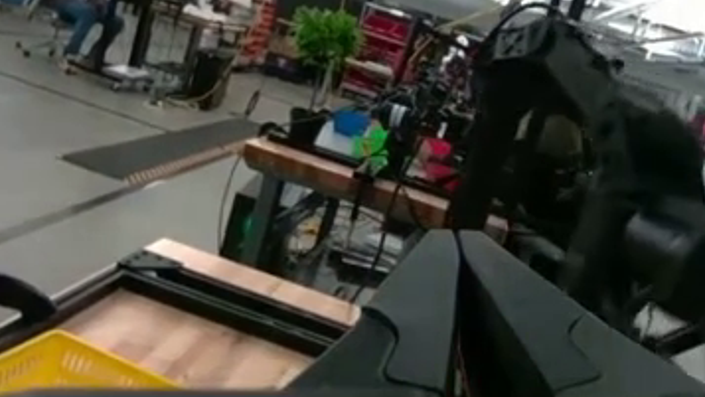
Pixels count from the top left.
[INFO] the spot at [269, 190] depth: 2.01 m
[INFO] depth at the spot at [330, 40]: 1.95 m
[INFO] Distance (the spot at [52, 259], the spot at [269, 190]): 1.20 m
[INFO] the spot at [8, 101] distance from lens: 4.59 m
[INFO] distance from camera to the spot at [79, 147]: 4.09 m
